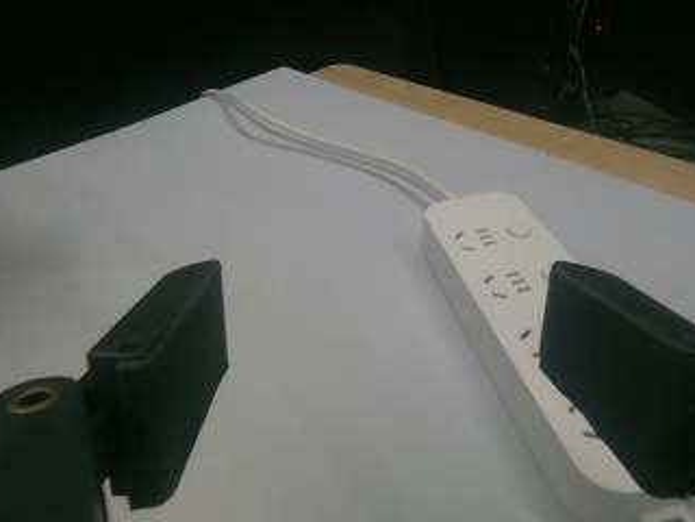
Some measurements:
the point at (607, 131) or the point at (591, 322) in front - the point at (591, 322)
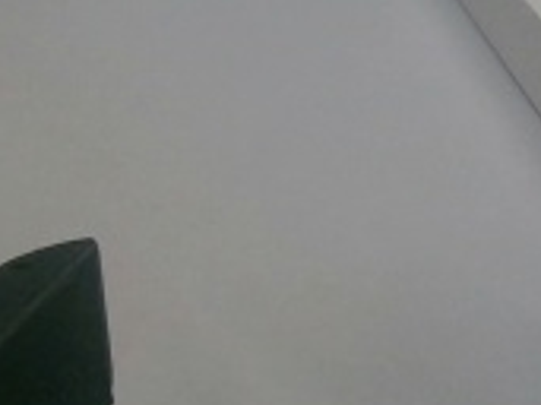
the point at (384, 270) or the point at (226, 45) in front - the point at (384, 270)
